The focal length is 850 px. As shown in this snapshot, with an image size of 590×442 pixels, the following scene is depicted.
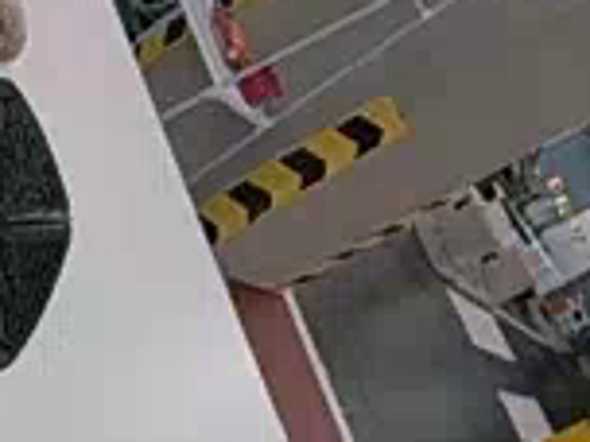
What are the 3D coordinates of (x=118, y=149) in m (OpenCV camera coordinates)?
(-0.123, -0.051, 0.602)

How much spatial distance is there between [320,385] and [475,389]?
299.3 cm

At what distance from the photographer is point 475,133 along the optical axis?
2651 mm

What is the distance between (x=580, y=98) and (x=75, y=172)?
2454mm

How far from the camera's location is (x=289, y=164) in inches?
96.47

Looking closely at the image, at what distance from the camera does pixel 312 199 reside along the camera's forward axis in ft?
8.668

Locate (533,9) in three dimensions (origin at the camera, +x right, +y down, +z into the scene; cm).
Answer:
(64.7, -57.3, 223.7)

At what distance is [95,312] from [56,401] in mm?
76

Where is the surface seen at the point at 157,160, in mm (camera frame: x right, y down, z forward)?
(-103, -46, 647)

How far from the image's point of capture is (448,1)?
2.204 meters

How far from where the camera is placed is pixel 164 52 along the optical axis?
2.715m

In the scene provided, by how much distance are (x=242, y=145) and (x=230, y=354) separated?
1912 mm

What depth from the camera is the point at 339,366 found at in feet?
11.753

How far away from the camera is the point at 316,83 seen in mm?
2457

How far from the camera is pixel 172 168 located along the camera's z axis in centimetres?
66.5

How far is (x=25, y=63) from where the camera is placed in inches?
21.77

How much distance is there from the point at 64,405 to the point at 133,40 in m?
2.533
